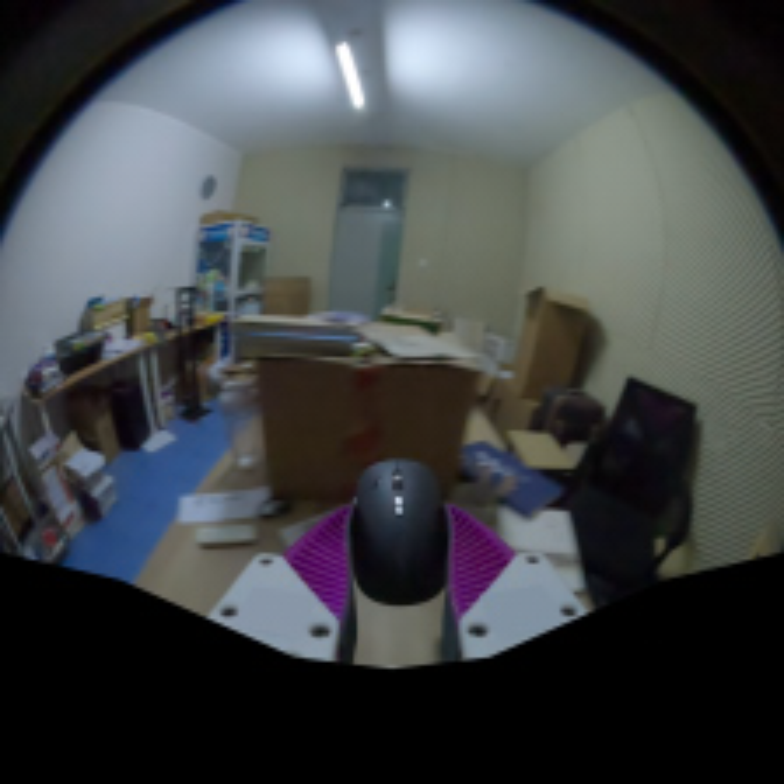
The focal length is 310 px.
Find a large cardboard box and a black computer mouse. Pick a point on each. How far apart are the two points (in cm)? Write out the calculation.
Large cardboard box: at (323, 421), depth ≈ 54.0 cm
Black computer mouse: at (397, 519), depth ≈ 13.2 cm
Offset across the image ≈ 12.6 cm
Depth offset = 54.0 - 13.2 = 40.8 cm
Total distance = √(offset across the image² + depth offset²) = √(12.6² + 40.8²) = 42.7 cm
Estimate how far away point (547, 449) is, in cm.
148.7
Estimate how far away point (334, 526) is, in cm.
12.6
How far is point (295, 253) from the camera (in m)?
3.457
